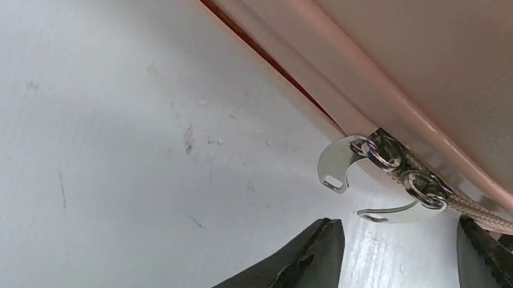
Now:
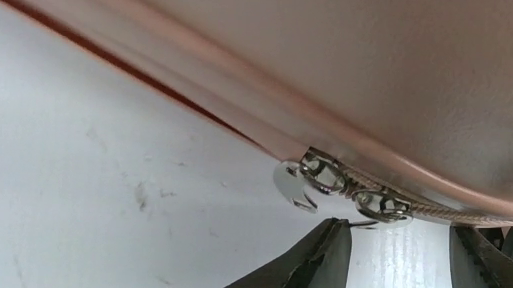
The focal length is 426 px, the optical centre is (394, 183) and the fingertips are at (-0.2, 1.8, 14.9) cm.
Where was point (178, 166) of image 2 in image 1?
[229, 117]
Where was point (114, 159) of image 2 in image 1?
[170, 98]
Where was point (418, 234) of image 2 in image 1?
[411, 237]
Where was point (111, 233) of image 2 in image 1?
[155, 168]
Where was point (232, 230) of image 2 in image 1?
[267, 189]
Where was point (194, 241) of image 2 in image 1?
[231, 192]
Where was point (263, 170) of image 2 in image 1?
[306, 136]
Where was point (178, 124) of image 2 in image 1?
[237, 76]
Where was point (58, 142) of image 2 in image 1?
[120, 71]
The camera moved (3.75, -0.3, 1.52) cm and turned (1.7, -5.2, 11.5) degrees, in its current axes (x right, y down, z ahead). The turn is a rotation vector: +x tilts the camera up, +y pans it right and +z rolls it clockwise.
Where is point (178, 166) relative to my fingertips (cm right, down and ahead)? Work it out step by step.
Same point in image 1: (229, 117)
Lens distortion: small
Without the rotation = (229, 117) rotated by (-1.7, 5.2, -11.5) degrees = (264, 161)
Disparity in x = 264 − 178 = 86 px
Pixels from centre = 264 − 394 = -130 px
Depth = (focal length × move right − pixels from centre × move ahead) / disparity = (426 × 3.75 − (-130) × 1.52) / 86 = (1597.5 − (-197.6)) / 86 = 1795.1 / 86 = 20.9 cm
Right of the camera = (x − centre x) × depth / focal length = (178 − 394) × 20.9 / 426 = -10.6 cm
Down from the camera = (y − centre y) × depth / focal length = (166 − 183) × 20.9 / 426 = -0.8 cm
Offset = (right, down, depth) − fingertips = (-10.6, -0.8, 20.9) − (-0.2, 1.8, 14.9) = (-10.4, -2.6, 6.0) cm
Would the fingertips close on that exact spot? no
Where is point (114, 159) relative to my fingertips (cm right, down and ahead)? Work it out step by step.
Same point in image 1: (170, 98)
Lens distortion: small
Without the rotation = (170, 98) rotated by (-1.7, 5.2, -11.5) degrees = (207, 155)
Disparity in x = 207 − 114 = 93 px
Pixels from centre = 207 − 394 = -187 px
Depth = (focal length × move right − pixels from centre × move ahead) / disparity = (426 × 3.75 − (-187) × 1.52) / 93 = (1597.5 − (-284.24)) / 93 = 1881.74 / 93 = 20.2 cm
Right of the camera = (x − centre x) × depth / focal length = (114 − 394) × 20.2 / 426 = -13.3 cm
Down from the camera = (y − centre y) × depth / focal length = (159 − 183) × 20.2 / 426 = -1.1 cm
Offset = (right, down, depth) − fingertips = (-13.3, -1.1, 20.2) − (-0.2, 1.8, 14.9) = (-13.1, -2.9, 5.3) cm
Would the fingertips close on that exact spot? no
